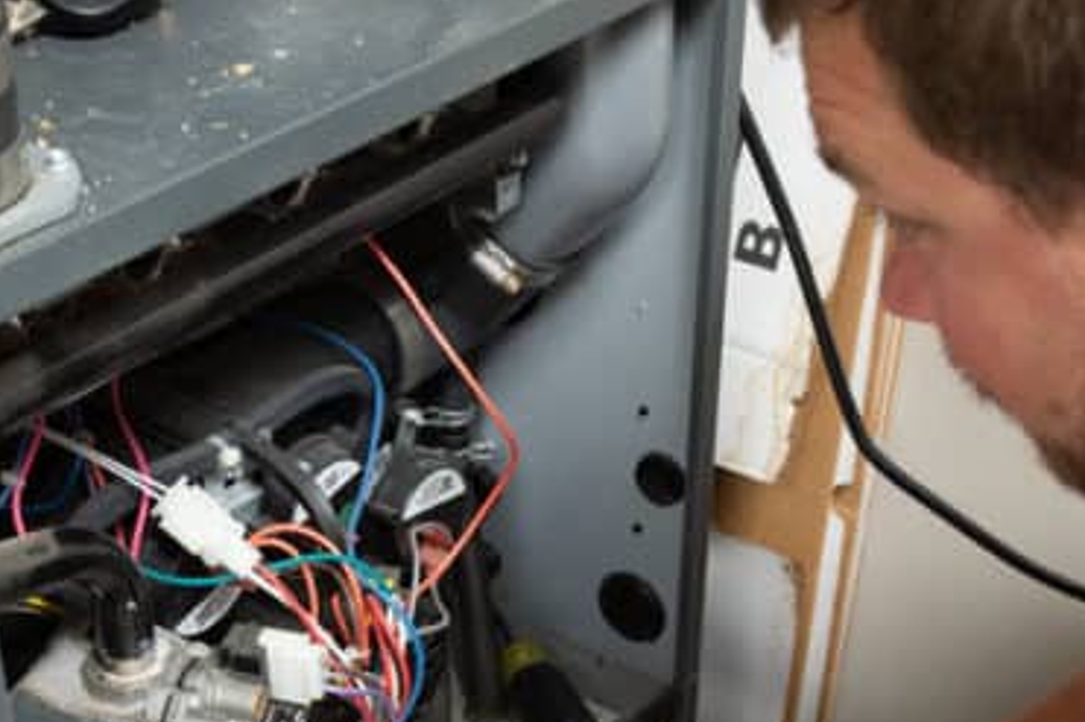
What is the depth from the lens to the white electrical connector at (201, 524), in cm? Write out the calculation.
Opposite edges: (161, 491), (260, 576)
Physical size parallel to the image plane ≈ 5.9 cm
Apparent size = √((260 − 161)² + (576 − 491)²) = 130 px
Focal length ≈ 1930 px
Depth = focal length × physical size ÷ apparent size = 1930 × 5.9 ÷ 130 = 87.6 cm
